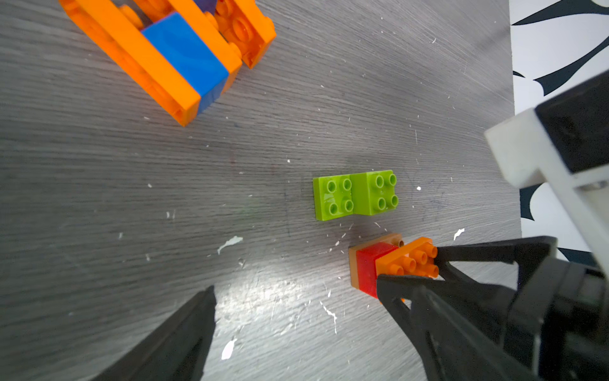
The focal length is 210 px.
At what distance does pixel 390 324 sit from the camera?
0.215 m

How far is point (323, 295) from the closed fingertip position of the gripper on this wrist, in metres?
0.084

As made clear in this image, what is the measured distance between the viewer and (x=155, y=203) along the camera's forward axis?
4.53 inches

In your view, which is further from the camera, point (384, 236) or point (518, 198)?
point (518, 198)

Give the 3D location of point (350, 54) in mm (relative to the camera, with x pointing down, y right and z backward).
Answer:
(-114, 39, -199)

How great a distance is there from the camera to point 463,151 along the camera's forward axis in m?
0.320

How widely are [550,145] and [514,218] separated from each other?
492 millimetres

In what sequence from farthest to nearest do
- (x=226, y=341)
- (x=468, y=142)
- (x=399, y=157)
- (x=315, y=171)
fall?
(x=468, y=142), (x=399, y=157), (x=315, y=171), (x=226, y=341)

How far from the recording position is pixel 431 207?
0.869 ft

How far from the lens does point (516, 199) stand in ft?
1.506

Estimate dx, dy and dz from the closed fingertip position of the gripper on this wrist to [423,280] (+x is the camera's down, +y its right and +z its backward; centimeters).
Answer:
(-0.3, 6.1, -1.7)

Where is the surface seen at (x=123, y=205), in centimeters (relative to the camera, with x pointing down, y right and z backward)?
(1.0, -9.4, -10.8)

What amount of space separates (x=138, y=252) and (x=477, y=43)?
0.532 m

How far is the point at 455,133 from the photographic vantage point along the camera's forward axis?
1.014 ft

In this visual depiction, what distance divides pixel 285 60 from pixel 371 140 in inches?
4.12

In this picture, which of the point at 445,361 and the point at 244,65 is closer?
the point at 445,361

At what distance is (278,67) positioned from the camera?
159 mm

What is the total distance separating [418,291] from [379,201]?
0.077 meters

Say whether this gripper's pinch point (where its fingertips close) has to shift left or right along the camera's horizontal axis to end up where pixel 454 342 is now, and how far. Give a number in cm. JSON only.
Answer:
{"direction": "right", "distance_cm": 4.8}

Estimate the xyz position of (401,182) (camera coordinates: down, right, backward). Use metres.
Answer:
(-0.001, 0.102, -0.234)

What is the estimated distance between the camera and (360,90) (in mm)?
204

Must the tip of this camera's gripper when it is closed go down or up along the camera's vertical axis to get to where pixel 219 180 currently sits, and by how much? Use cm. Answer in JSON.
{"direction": "up", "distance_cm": 5.2}

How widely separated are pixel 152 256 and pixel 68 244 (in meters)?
0.033

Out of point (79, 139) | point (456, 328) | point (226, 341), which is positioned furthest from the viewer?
point (226, 341)

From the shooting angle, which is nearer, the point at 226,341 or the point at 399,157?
the point at 226,341

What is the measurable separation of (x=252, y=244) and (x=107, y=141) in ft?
0.305

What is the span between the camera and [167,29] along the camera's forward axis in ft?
0.312
